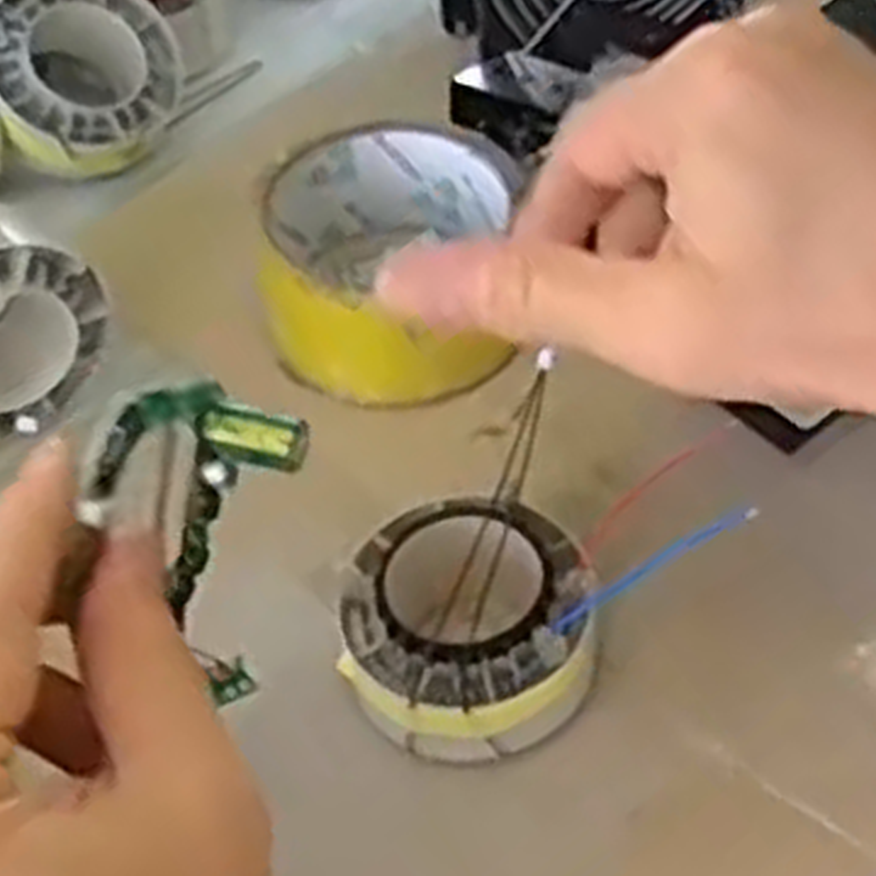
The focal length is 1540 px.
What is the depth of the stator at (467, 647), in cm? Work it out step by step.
Edges: (467, 496), (467, 766)
Physical size ≈ 7.1 cm
Size in pixels = 766 - 496 = 270 px
Distance = focal length * physical size / size in pixels = 1540 * 7.1 / 270 = 40.5 cm
